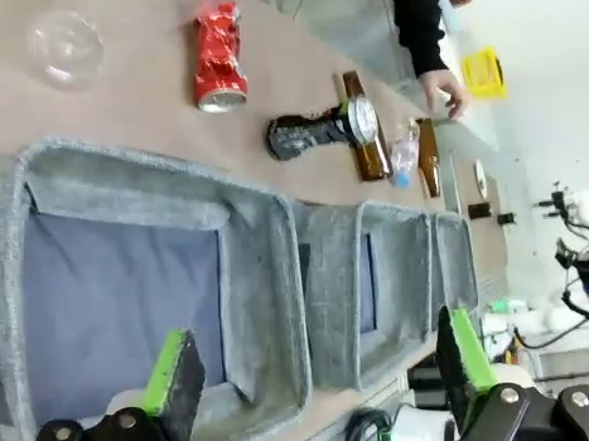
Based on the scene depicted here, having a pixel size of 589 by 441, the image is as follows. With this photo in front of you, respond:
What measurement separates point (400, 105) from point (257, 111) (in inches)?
21.53

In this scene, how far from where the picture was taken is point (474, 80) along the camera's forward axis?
2.202 m

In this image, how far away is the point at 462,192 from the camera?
2.121 metres

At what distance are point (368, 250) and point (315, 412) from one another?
0.283 metres

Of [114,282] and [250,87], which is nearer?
[114,282]

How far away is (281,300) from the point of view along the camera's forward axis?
0.446 m

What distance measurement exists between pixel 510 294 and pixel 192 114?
2.862m

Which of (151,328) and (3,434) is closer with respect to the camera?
(3,434)

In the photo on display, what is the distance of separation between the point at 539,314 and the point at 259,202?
176.9 centimetres

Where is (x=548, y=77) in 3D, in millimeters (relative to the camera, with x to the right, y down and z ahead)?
(1879, -1056, 2919)

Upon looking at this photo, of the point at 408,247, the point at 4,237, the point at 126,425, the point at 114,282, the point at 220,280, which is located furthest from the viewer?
the point at 408,247

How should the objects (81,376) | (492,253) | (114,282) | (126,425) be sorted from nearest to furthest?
(126,425) → (81,376) → (114,282) → (492,253)

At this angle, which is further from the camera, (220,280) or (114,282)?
(220,280)

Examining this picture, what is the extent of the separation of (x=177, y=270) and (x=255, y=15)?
37.5 centimetres

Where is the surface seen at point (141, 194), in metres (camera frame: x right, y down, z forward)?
(-0.131, -0.022, 0.378)

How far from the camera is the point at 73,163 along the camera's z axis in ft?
0.929

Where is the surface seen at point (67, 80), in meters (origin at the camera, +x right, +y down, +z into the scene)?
(-0.191, -0.117, 0.340)

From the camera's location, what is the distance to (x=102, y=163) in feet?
0.947

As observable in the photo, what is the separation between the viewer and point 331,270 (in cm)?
47.9

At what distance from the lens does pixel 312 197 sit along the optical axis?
628 mm

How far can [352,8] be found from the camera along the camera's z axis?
78.84 inches

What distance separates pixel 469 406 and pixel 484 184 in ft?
8.698

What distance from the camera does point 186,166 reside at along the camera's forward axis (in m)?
0.333
